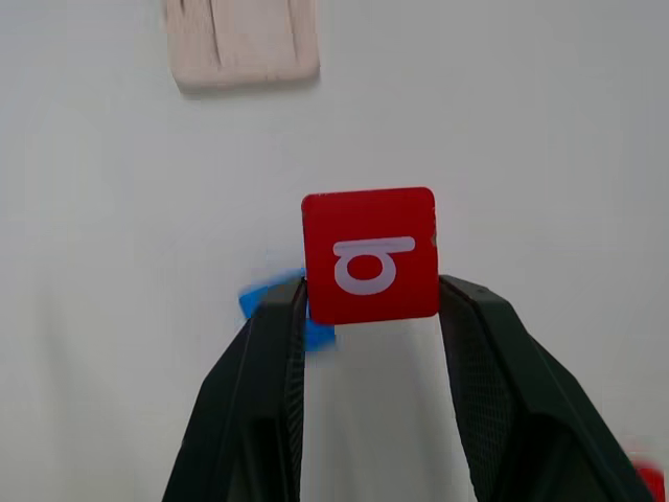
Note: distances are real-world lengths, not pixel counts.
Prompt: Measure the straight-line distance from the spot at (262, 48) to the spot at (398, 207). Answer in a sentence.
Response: The spot at (398, 207) lies at a distance from the spot at (262, 48) of about 5.0 inches.

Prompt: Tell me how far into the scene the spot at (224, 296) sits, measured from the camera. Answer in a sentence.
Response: The camera sees the spot at (224, 296) at a depth of 6.5 inches.

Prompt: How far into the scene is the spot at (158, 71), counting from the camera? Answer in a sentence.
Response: Measured from the camera, the spot at (158, 71) is 6.8 inches away.

